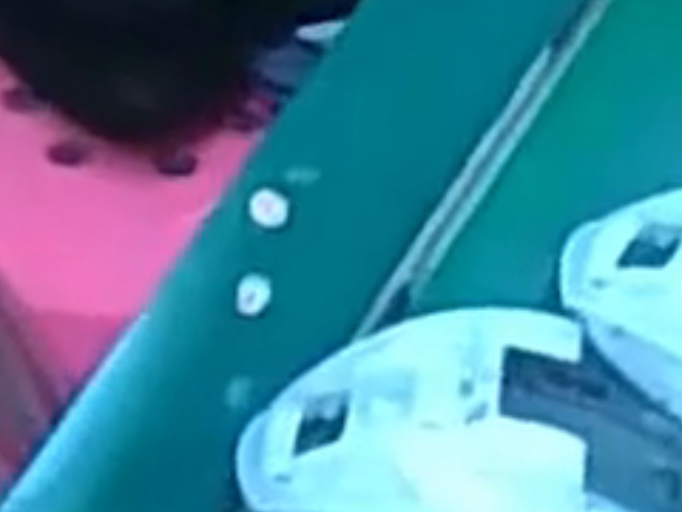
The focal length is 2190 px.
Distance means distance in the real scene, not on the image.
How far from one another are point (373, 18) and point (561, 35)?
0.171ft

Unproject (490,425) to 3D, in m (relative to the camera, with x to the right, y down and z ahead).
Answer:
(0.033, 0.038, 0.491)

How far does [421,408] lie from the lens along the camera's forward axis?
1.652 ft

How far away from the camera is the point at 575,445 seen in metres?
0.489

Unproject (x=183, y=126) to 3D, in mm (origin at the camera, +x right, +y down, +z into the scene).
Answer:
(-60, -50, 865)

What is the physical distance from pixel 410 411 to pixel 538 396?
0.097 ft

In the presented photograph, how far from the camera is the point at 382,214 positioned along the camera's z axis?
0.569m

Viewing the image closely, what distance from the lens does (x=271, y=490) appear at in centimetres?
50.8

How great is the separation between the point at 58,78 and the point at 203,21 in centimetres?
9.6

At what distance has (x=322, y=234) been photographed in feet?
1.866

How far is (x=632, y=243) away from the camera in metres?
0.535

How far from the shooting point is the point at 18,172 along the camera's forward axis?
0.907 m

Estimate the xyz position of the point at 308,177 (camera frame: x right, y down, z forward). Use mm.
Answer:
(-8, -20, 575)

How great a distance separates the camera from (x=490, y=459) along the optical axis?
48.7cm

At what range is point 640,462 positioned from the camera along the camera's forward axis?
1.646ft

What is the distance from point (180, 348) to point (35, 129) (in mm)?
356
